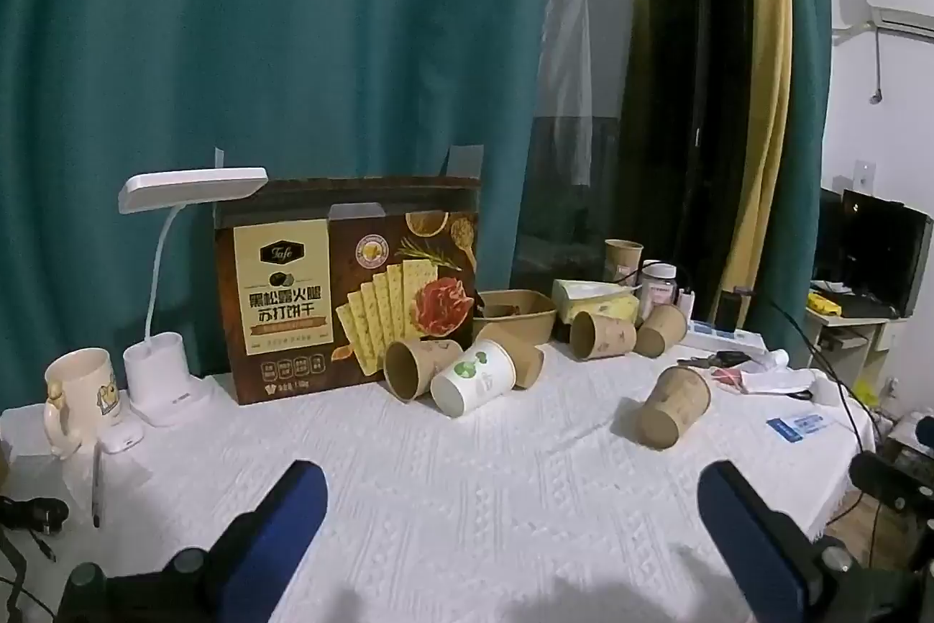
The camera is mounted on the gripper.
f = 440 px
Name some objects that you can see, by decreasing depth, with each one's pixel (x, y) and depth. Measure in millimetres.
1. brown paper cup: [623, 257], 804 mm
2. brown paper cup: [666, 326], 682 mm
3. brown paper bowl: [529, 316], 678 mm
4. brown paper cup: [592, 337], 658 mm
5. brown paper cup: [528, 359], 560 mm
6. brown paper cup: [410, 366], 530 mm
7. white paper cup: [485, 372], 509 mm
8. blue white card: [793, 429], 505 mm
9. brown cracker box: [317, 278], 473 mm
10. brown paper cup: [680, 396], 464 mm
11. white desk lamp: [163, 391], 416 mm

